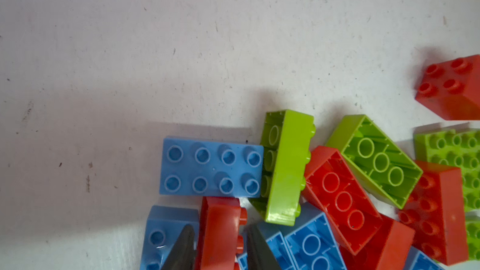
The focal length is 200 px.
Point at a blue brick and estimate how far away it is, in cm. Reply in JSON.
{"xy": [205, 168], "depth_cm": 12.4}
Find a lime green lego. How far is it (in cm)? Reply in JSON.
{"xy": [389, 173], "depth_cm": 14.6}
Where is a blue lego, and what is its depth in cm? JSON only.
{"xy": [167, 222], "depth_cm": 11.9}
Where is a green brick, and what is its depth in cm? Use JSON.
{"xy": [449, 147], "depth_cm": 17.0}
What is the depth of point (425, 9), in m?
0.18
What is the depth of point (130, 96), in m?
0.14
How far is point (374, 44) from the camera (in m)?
0.17
